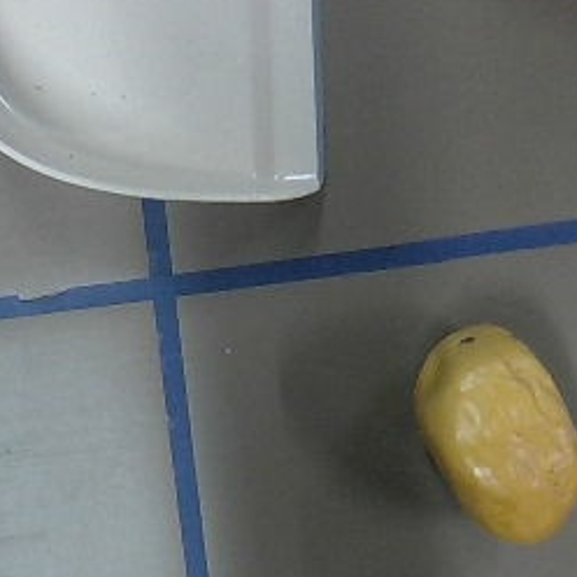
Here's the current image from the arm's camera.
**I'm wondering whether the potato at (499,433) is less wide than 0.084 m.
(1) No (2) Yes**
2

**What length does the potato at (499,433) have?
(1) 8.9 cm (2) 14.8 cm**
1

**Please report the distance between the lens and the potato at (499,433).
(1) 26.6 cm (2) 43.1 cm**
2

